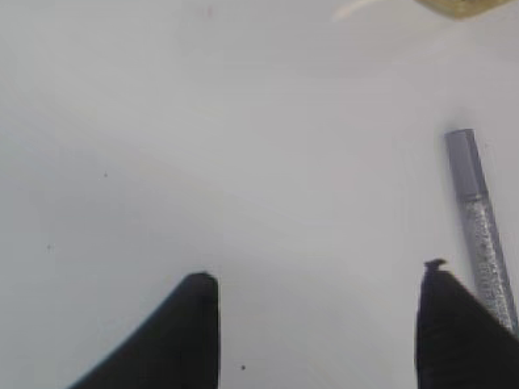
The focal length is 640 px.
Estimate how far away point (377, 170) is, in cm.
29.0
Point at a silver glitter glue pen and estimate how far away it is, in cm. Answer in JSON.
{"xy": [467, 168], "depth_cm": 29.3}
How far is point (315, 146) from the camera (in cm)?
28.2
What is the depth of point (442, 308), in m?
0.10
